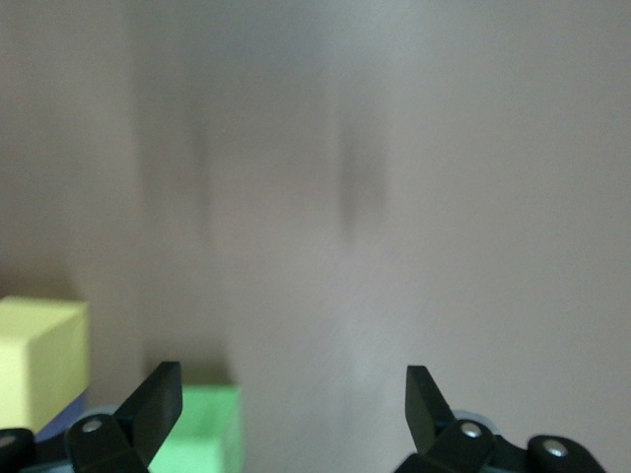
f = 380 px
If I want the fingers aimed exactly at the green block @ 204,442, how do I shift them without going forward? Left 2.2 inches, down 2.3 inches.
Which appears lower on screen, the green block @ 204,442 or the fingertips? The green block @ 204,442.
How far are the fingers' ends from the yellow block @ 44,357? 6.7 inches.
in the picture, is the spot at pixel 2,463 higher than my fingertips No.
